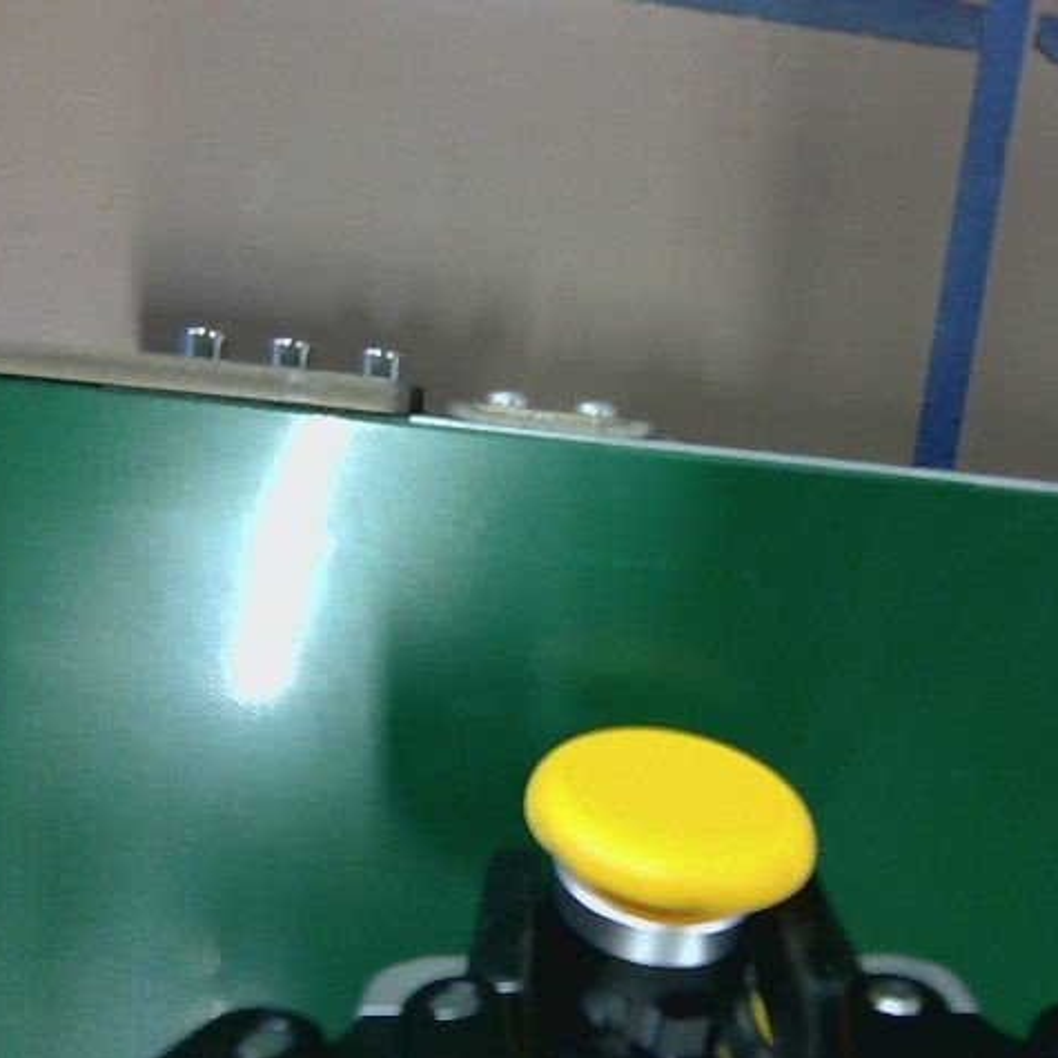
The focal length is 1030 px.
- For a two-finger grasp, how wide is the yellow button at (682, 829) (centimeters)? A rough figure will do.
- The span of the yellow button at (682, 829) from edge to edge is 4 centimeters.
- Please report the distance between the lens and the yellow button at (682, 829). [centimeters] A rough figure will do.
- The yellow button at (682, 829) lies at roughly 13 centimeters from the camera.
